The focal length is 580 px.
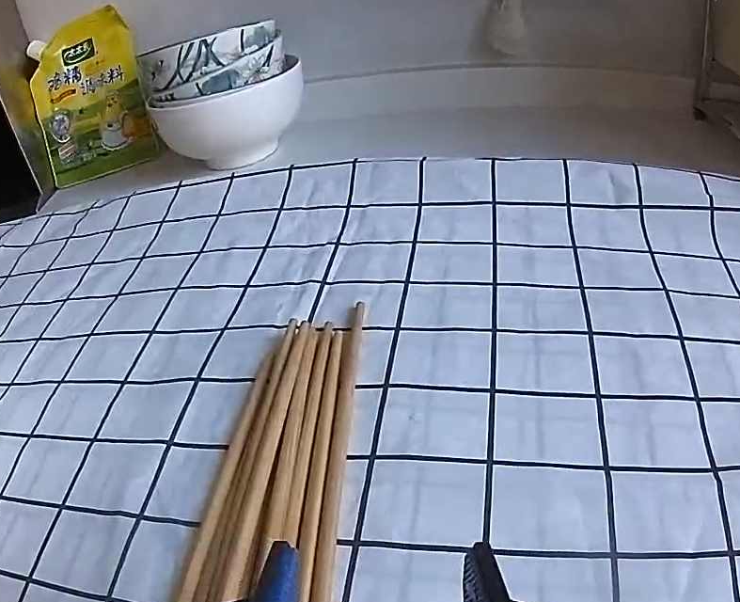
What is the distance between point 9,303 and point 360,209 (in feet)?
0.88

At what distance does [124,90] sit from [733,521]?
1.939ft

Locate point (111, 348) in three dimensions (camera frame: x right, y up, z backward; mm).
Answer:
(-148, -22, -309)

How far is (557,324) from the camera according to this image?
0.895 ft

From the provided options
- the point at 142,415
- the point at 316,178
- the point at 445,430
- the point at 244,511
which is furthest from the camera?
the point at 316,178

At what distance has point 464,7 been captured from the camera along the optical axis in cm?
48.3

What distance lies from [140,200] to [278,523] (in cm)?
32.5

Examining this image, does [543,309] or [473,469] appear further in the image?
[543,309]

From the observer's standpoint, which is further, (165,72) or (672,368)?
(165,72)

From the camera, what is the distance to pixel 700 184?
32.7cm

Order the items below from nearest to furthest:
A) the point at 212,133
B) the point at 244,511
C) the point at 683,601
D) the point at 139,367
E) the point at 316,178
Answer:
the point at 683,601, the point at 244,511, the point at 139,367, the point at 316,178, the point at 212,133

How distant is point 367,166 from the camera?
39.1cm

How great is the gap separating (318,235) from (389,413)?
15.7cm

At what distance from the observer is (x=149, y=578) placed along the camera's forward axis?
0.19 metres

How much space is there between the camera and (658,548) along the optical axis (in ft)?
0.57

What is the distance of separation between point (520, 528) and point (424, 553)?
36 mm

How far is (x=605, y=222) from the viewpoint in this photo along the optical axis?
336mm

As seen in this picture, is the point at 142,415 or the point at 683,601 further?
the point at 142,415

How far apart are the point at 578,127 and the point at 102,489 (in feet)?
1.50

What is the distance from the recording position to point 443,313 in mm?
290

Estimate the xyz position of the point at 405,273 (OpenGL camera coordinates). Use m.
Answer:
(0.020, 0.016, -0.321)

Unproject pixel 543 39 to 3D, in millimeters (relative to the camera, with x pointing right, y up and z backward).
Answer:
(156, 253, -487)

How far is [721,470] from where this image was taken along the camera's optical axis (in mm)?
194
